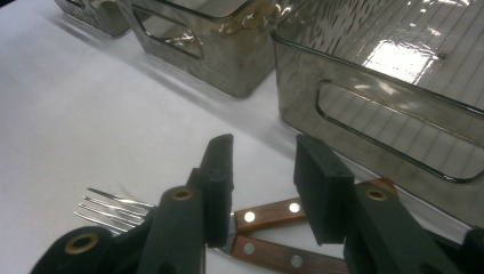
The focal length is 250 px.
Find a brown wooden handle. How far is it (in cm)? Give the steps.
Location: (280, 214)
Opposite edges: (267, 205), (272, 226)
Span in pixels = sqrt((272 - 267)^2 + (226 - 205)^2) = 22 px
True span: about 1.2 cm
Distance = focal length * true span / span in pixels = 250 * 1.2 / 22 = 13.6 cm
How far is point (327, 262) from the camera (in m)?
0.13
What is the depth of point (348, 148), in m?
0.16
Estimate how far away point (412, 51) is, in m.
0.21
